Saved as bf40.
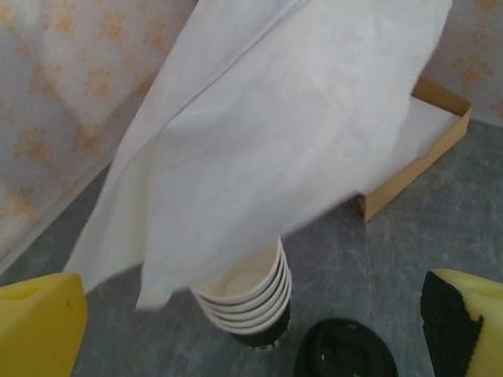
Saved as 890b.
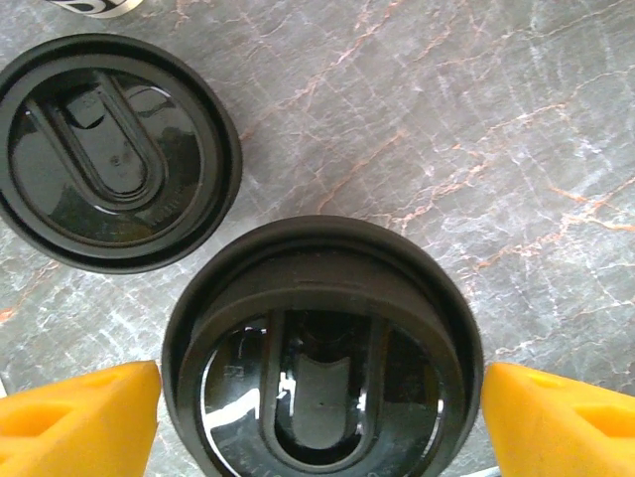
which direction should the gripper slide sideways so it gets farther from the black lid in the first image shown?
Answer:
left
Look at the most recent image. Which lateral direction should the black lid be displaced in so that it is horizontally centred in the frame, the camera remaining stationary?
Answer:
right
